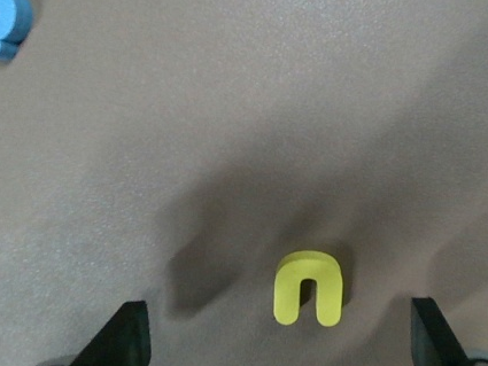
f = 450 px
> Horizontal and vertical move so the jaws point at the yellow n-shaped letter?
right 0.8 centimeters, then up 2.1 centimeters
> So how far away from us is the yellow n-shaped letter in this picture?
14.7 centimeters
